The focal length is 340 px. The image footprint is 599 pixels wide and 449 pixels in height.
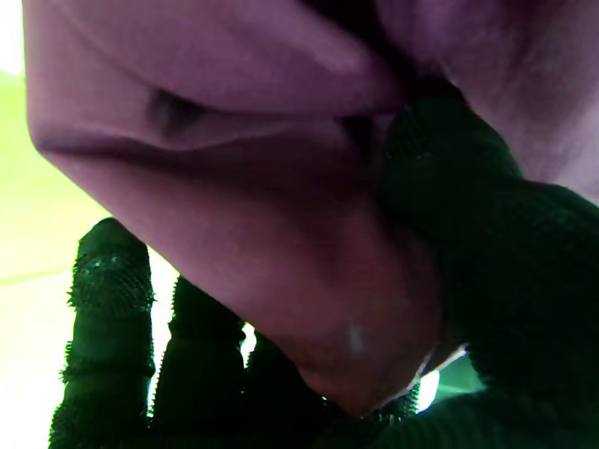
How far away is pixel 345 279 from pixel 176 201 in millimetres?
42

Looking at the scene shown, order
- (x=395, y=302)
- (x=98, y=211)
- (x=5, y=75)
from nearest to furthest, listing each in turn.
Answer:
(x=395, y=302) < (x=5, y=75) < (x=98, y=211)

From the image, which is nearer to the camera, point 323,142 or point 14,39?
point 323,142

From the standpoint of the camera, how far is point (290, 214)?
0.078 m

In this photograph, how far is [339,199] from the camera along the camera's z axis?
8.3 cm

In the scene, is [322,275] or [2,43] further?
[2,43]

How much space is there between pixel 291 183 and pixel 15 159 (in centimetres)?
17.2

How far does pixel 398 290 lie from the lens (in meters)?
0.076

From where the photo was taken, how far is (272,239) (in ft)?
0.251

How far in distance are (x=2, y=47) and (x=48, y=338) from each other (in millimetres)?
152

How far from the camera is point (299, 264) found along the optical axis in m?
0.076

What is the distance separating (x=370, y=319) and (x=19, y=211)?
0.191m

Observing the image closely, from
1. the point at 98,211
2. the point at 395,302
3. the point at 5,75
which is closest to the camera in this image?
the point at 395,302

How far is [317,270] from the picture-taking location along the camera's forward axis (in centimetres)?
7.7

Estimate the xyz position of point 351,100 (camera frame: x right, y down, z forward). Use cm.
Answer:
(1.2, -2.9, 8.1)

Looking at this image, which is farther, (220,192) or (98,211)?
(98,211)

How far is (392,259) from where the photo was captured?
7.8cm

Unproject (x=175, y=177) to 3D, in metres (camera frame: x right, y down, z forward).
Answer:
(-0.029, -0.011, 0.076)

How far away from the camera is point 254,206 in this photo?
3.03 inches

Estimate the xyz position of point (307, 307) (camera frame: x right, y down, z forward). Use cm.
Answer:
(0.2, 1.9, 7.7)

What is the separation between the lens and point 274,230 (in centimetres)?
7.7

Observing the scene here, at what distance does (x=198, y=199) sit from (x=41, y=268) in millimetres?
163

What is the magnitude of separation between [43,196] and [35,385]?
108mm
